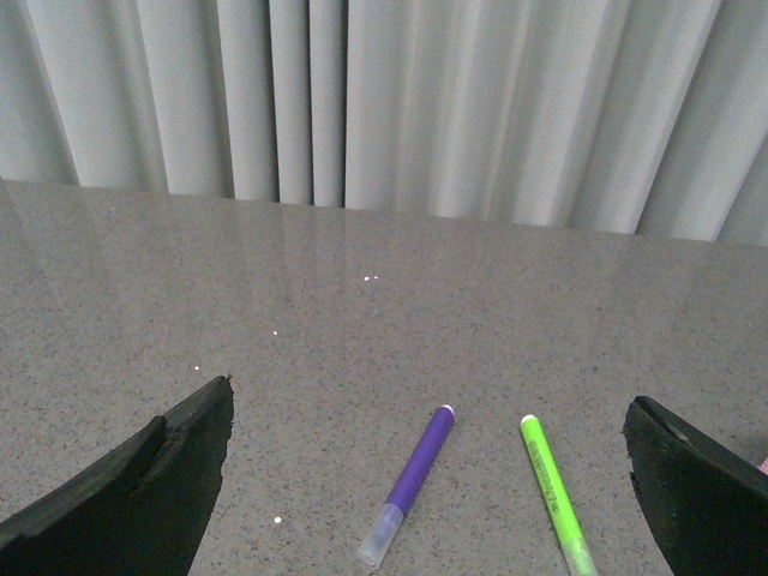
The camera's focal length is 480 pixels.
Operator: How much more forward travel do the fingers need to be level with the green marker in centimetres? Round it. Reply in plain English.
Robot: Only counting the approach direction, the green marker is forward of the fingertip plane by 12 cm.
Operator: How do I get my jaws over to the purple pen? Need all three directions. In centimetres, please. Round it. Reply in plain English.
Robot: Measured from the fingertips in the gripper frame, the purple pen lies 2 cm left, 21 cm down and 9 cm forward.
Operator: Left or right of the claw is the green marker? Reply in plain English.
Robot: Relative to the end effector, the green marker falls on the right.
